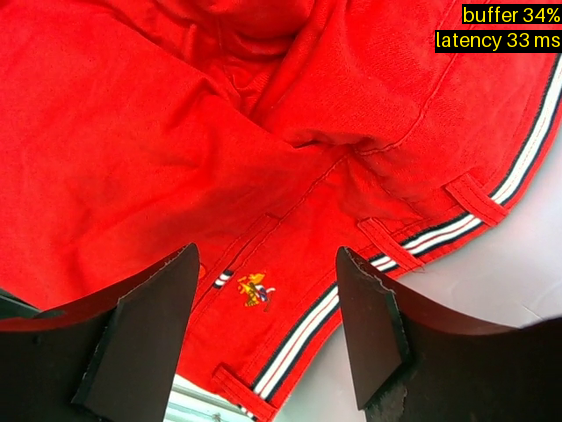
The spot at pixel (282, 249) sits 234 millimetres from the camera.
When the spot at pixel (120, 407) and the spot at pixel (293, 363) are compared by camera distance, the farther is the spot at pixel (293, 363).
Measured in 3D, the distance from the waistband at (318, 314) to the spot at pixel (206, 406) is 150 millimetres.
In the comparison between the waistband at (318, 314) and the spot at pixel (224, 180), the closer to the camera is the spot at pixel (224, 180).
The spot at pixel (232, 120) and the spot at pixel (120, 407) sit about 125 millimetres from each other.
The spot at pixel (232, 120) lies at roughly 165 millimetres from the camera.
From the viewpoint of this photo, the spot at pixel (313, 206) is 217 millimetres away.
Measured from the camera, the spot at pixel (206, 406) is 309 millimetres away.
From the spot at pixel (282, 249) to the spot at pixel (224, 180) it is 78 millimetres.
